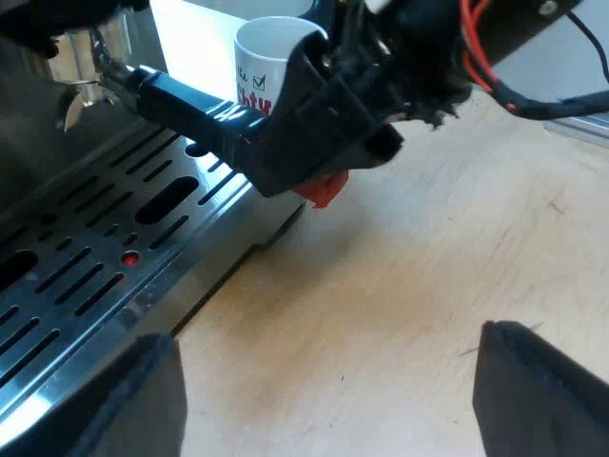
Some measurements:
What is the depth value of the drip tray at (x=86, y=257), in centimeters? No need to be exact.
Approximately 36 cm.

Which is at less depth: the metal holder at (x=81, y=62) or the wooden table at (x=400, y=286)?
The metal holder is closer.

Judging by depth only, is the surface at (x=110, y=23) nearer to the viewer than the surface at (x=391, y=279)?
Yep

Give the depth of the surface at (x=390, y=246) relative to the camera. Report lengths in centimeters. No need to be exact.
The depth is 46 cm.

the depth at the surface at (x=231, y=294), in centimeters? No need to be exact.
I'd say 41 cm.

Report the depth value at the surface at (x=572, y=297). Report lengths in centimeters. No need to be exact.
Estimated at 43 cm.

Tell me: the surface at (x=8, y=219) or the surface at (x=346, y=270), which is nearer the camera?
That would be the surface at (x=8, y=219).

